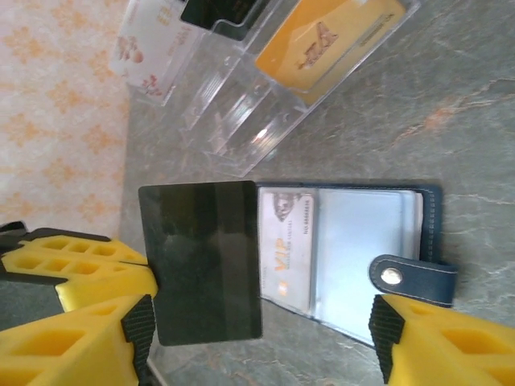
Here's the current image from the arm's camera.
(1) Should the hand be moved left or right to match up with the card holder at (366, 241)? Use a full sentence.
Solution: To center on the card holder at (366, 241), the arm must translate right.
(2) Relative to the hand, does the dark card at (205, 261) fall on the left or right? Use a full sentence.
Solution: To center on the dark card at (205, 261), the arm must translate left.
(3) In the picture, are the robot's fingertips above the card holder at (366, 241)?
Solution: No.
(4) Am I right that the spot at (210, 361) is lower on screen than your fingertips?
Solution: Yes.
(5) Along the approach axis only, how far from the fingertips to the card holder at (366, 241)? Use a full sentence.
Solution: The approach-axis offset between the TCP and the card holder at (366, 241) is 95 mm.
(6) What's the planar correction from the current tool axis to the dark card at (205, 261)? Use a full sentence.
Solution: It's 27 mm left and 24 mm down in the gripper's frame.
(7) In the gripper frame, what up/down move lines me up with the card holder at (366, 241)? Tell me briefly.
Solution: Go 43 mm down.
